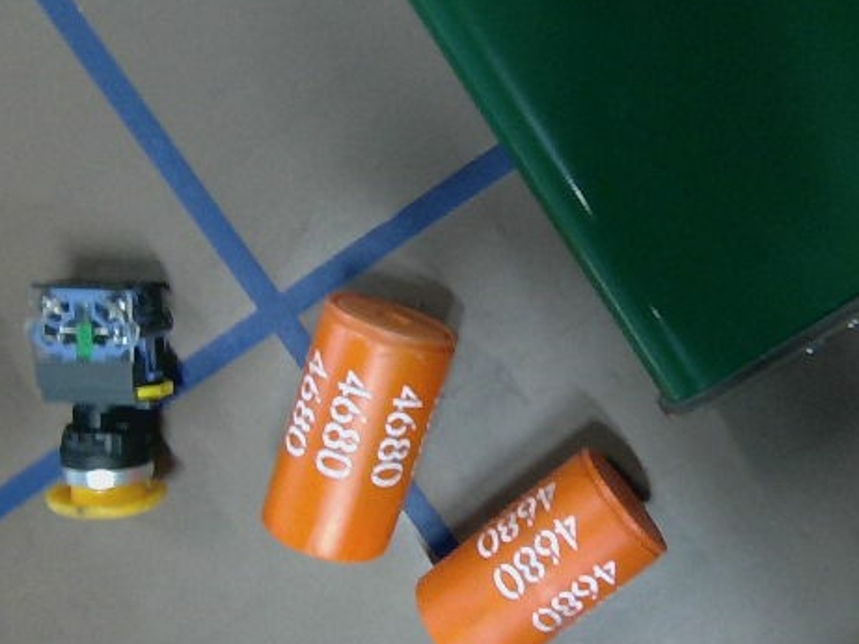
how long is the orange cylinder at (377, 365) actually, not in the image -> It's 88 mm long.
What gripper opening do I need for the orange cylinder at (377, 365)? -> Around 43 mm, I'd say.
